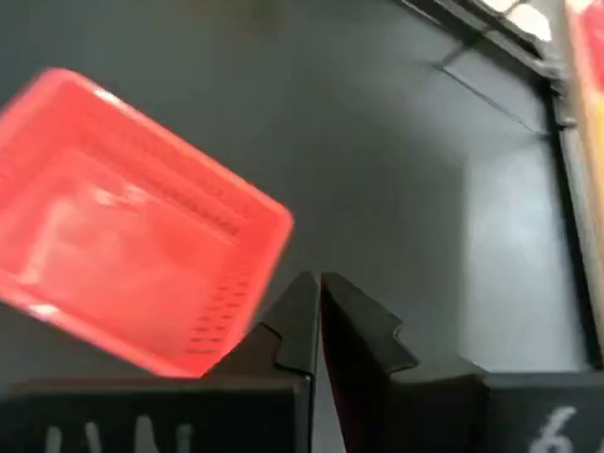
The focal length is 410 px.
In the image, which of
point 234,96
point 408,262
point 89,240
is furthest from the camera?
point 408,262

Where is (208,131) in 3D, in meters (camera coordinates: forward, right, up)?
(0.298, -0.069, 0.070)

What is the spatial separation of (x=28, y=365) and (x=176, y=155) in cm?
13.2

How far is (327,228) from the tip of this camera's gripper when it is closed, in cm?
21.9

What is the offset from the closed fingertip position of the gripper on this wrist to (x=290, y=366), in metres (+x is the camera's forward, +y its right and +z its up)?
(-0.050, -0.009, -0.003)

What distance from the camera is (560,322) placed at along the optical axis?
453mm

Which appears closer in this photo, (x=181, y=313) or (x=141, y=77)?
(x=181, y=313)

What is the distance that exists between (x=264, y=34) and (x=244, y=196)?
0.622 ft

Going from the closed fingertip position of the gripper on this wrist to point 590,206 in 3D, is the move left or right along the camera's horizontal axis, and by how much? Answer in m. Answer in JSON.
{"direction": "right", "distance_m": 0.181}

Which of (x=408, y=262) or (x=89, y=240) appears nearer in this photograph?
(x=89, y=240)

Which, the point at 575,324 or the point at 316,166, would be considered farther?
the point at 575,324

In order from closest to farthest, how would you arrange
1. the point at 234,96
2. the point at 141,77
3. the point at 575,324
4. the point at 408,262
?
1. the point at 141,77
2. the point at 234,96
3. the point at 408,262
4. the point at 575,324

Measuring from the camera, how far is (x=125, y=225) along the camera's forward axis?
227 mm

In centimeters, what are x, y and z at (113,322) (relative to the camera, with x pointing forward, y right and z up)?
(21.0, -9.8, -5.0)

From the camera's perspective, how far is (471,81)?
51.3 cm

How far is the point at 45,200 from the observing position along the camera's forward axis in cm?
21.3

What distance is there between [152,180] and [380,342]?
0.199 m

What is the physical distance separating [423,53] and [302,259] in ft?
1.041

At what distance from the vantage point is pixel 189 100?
11.73 inches

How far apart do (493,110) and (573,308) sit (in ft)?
0.837

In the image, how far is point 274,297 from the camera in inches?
11.20

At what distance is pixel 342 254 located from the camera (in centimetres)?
32.7

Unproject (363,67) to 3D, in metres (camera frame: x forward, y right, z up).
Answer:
(0.414, 0.061, 0.161)

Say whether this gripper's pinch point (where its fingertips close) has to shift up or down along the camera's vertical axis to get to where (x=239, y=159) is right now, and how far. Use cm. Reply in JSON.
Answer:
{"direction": "up", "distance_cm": 6.8}

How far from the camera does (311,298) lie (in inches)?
3.42

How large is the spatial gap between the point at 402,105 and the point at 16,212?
355mm

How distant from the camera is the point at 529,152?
0.535 meters
